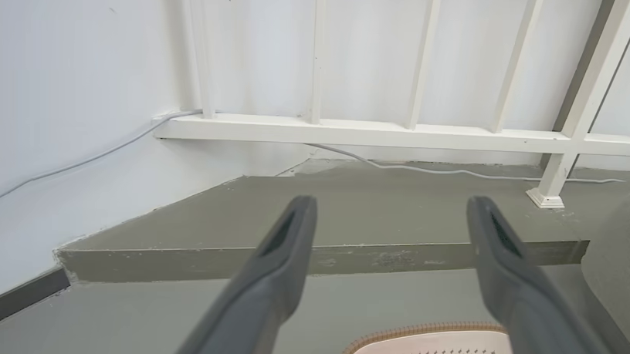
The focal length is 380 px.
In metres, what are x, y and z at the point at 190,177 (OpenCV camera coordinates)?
(-0.246, 0.002, 0.808)

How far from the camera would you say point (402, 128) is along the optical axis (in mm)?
733

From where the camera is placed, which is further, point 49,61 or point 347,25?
point 347,25

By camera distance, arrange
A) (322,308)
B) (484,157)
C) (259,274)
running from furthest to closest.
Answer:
(484,157), (322,308), (259,274)

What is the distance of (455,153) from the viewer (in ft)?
3.338

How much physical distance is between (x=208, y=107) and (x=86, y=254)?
1.047ft

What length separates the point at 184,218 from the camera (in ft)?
2.504

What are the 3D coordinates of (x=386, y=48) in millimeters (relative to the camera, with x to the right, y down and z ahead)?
(172, -310, 891)

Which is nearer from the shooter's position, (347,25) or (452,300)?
(452,300)

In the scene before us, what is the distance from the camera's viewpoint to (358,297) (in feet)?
2.273

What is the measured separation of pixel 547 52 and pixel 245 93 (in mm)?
758

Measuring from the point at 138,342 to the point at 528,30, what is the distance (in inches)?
33.20

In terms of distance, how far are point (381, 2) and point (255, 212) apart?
0.537 m

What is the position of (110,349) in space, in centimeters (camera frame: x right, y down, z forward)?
(-30.9, 26.3, 61.0)

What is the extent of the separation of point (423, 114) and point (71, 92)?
74.3cm

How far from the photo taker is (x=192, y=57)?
0.670 metres

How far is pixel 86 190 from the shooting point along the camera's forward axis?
666 mm

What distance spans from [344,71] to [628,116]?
796 mm

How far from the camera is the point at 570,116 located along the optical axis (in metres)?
0.756

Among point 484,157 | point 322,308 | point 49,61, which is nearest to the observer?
point 49,61

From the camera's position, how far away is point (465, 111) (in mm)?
982

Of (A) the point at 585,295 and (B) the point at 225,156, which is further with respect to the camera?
(B) the point at 225,156

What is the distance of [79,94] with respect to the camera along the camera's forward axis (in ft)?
1.948
